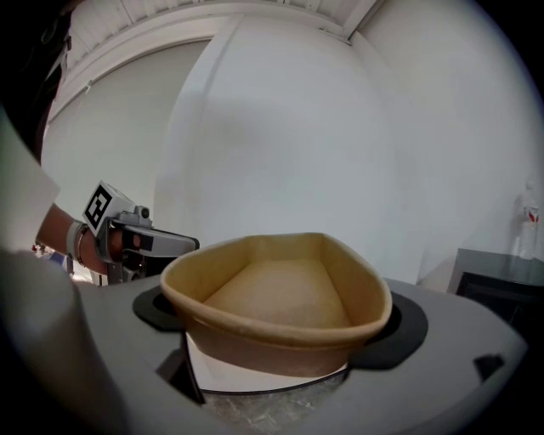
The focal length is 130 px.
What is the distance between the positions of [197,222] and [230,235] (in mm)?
107

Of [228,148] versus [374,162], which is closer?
[228,148]

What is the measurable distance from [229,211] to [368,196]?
0.531 m

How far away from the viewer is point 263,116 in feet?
1.243

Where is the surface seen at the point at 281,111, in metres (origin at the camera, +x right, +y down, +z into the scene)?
(0.035, -0.368, 0.390)

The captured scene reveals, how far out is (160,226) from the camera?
319 mm

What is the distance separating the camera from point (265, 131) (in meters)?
0.381

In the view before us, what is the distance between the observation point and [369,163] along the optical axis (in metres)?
0.455

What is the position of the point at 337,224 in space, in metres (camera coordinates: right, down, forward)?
(0.235, 0.040, 0.428)

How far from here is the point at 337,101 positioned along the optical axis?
1.422 feet

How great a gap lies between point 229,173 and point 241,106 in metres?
0.257

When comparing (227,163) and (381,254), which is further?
(381,254)

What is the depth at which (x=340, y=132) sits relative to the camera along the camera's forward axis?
43.1 centimetres

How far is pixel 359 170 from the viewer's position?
1.460 ft

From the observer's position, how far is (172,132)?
1.062 ft

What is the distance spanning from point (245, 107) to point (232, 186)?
29.2 centimetres
